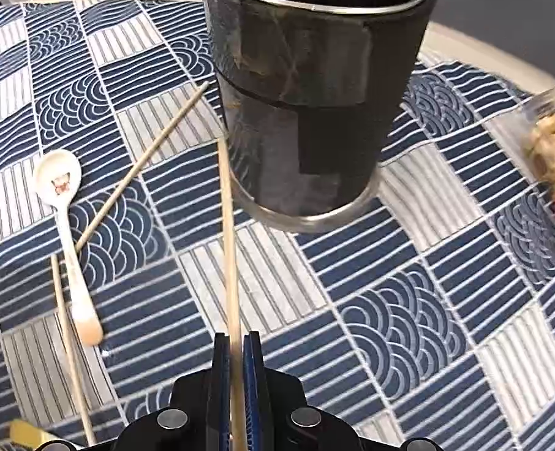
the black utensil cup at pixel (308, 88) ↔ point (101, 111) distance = 23.0 centimeters
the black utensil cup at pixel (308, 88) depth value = 14.7 centimeters
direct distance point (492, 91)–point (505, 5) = 10.3 centimeters
